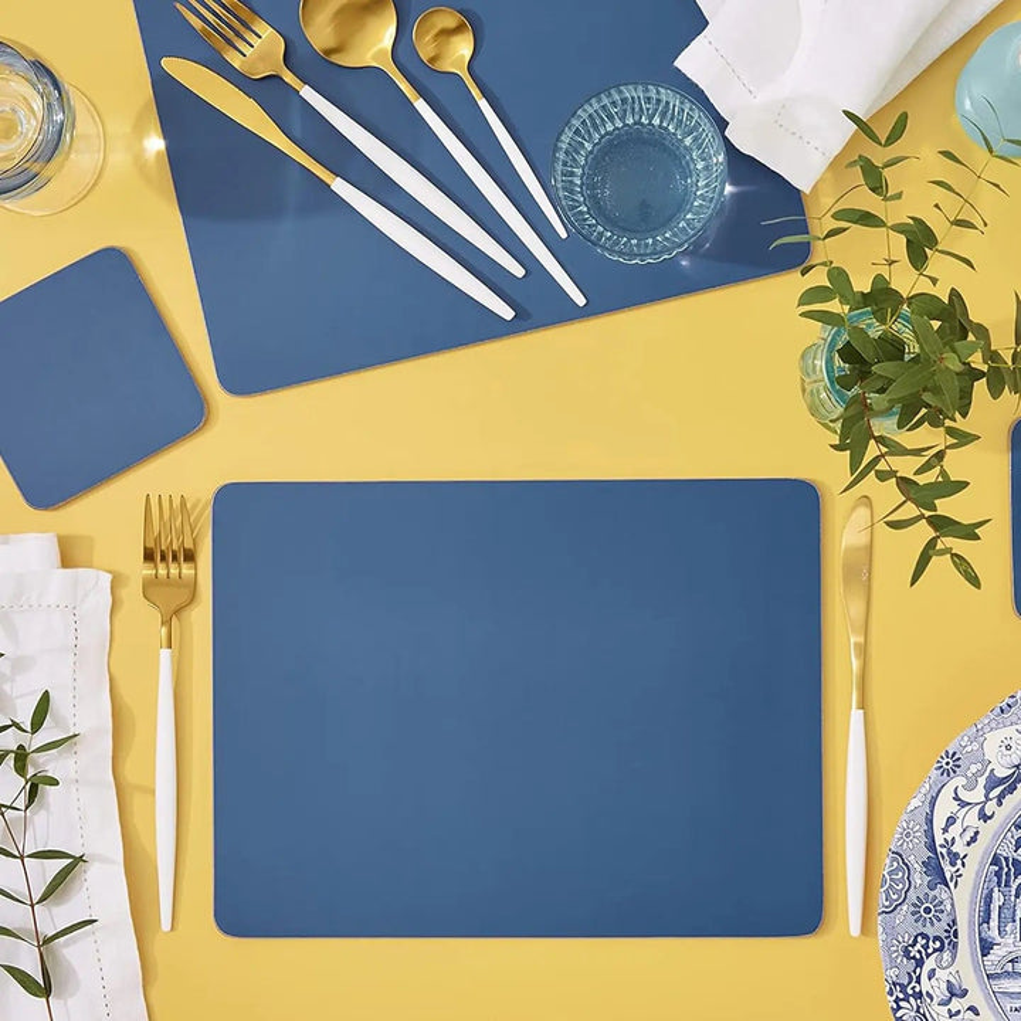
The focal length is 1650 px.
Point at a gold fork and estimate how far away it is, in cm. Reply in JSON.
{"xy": [168, 603], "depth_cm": 82.4}
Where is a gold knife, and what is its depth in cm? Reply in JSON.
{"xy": [858, 701], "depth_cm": 81.9}
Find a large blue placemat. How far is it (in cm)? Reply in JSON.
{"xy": [519, 706], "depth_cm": 82.8}
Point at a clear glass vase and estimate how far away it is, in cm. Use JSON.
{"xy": [833, 367], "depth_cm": 79.3}
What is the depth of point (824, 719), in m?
0.825
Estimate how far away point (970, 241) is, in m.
0.822
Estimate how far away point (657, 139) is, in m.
0.817
